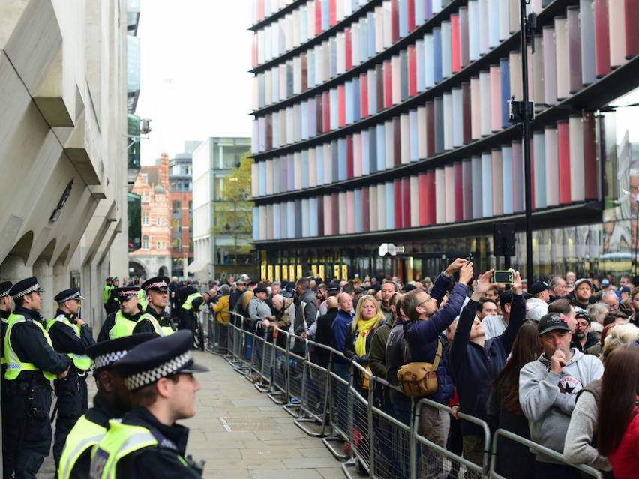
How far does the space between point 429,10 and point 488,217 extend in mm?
10559

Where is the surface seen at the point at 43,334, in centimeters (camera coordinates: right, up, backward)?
(-263, -91, -864)

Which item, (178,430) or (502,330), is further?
(502,330)

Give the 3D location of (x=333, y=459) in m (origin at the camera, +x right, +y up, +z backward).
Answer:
(0.17, -2.61, -10.73)

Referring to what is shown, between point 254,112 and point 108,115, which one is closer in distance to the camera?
point 108,115

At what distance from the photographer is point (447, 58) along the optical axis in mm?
35381

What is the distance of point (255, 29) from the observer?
5924 centimetres

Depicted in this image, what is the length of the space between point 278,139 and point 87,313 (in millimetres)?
33924

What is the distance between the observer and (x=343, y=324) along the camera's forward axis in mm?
12419

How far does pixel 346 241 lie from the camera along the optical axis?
5089 cm

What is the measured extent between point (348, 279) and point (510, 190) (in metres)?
22.2

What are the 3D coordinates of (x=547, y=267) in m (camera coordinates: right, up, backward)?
(7.07, -0.88, -27.84)

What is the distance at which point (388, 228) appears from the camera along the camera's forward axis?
43932mm

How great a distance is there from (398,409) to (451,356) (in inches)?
51.6

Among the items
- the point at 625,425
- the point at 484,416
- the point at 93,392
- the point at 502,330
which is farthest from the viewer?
the point at 93,392

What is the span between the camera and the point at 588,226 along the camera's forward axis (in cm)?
2493

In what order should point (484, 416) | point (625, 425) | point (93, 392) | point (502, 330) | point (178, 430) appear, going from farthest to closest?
1. point (93, 392)
2. point (502, 330)
3. point (484, 416)
4. point (625, 425)
5. point (178, 430)

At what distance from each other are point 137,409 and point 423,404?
473cm

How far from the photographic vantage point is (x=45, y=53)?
741cm

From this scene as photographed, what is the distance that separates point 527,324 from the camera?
627 centimetres

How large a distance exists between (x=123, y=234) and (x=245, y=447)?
112 ft

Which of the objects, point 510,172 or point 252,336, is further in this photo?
point 510,172

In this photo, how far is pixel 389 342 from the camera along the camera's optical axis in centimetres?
847
